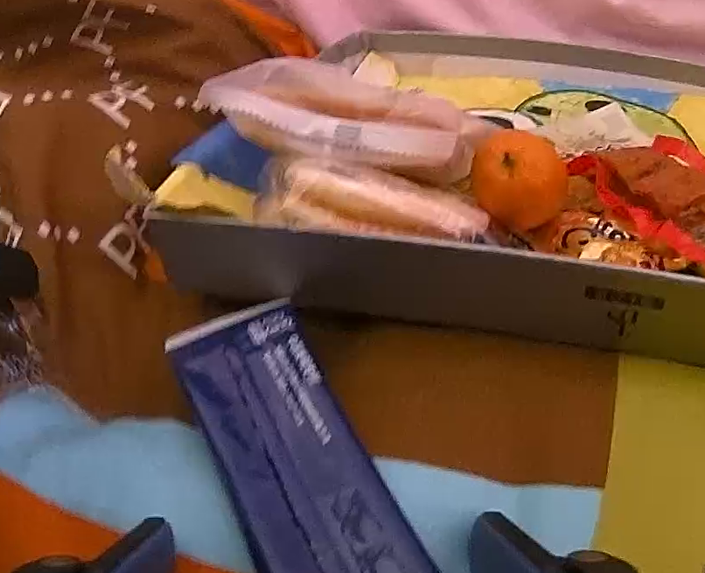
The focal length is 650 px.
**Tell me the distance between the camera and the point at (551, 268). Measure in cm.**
It's about 17.8 cm away.

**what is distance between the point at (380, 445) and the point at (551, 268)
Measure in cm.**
I'd say 7.0 cm.

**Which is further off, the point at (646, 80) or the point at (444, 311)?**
It would be the point at (646, 80).

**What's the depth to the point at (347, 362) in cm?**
I'd say 20.6 cm.

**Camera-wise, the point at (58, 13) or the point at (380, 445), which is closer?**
The point at (380, 445) sits closer.

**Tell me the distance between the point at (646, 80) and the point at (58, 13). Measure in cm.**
I get 33.7 cm.

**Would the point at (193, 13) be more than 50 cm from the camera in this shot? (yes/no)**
no

